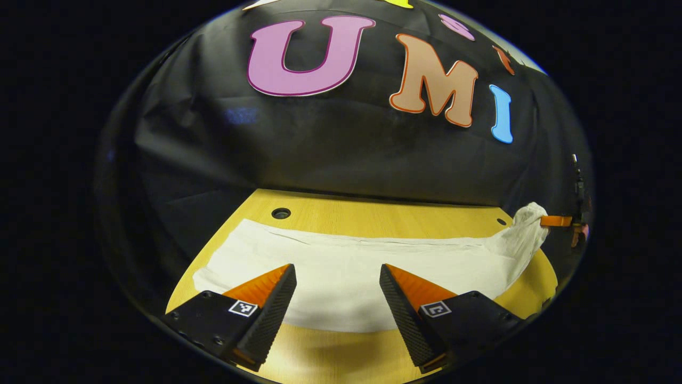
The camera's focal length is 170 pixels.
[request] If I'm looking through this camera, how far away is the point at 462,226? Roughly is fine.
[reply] The point at 462,226 sits about 0.45 m away.
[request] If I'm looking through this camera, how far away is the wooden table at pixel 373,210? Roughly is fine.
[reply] The wooden table at pixel 373,210 sits about 0.51 m away.
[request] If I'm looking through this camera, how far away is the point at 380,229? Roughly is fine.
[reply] The point at 380,229 sits about 0.43 m away.
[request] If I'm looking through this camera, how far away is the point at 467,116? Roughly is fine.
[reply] The point at 467,116 sits about 0.34 m away.
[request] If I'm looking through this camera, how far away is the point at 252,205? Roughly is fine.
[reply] The point at 252,205 sits about 0.49 m away.
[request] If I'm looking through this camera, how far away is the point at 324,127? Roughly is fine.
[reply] The point at 324,127 sits about 0.41 m away.
